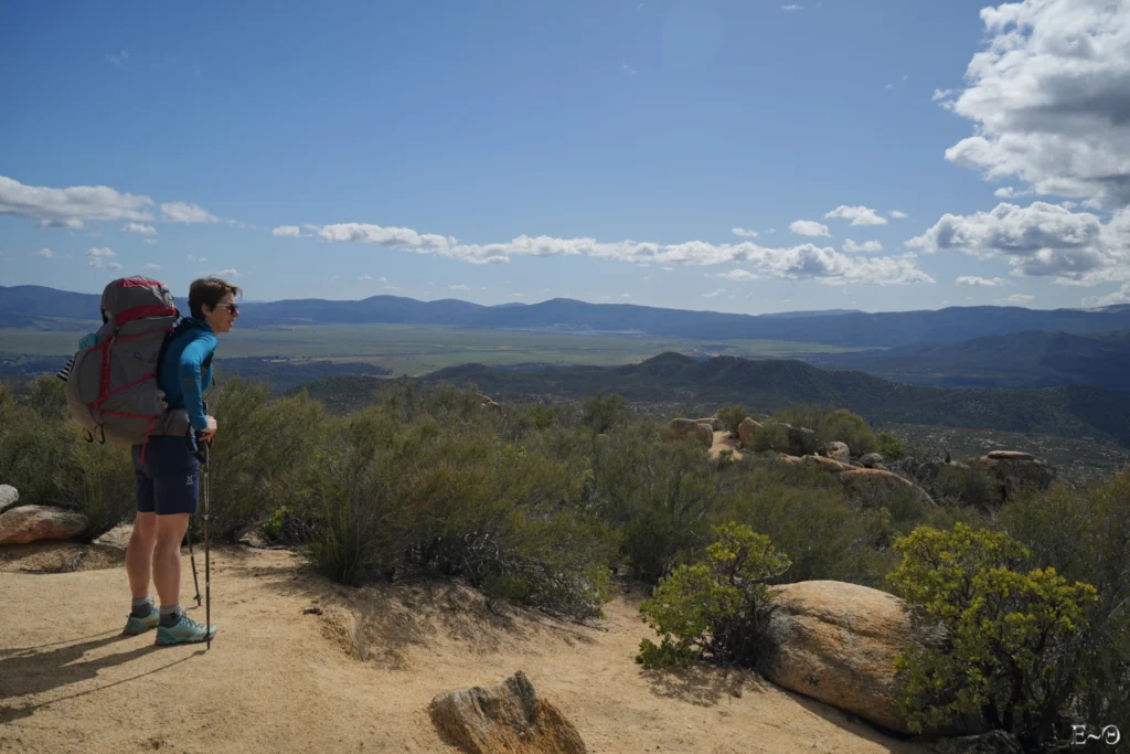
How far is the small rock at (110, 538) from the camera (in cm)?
641.0
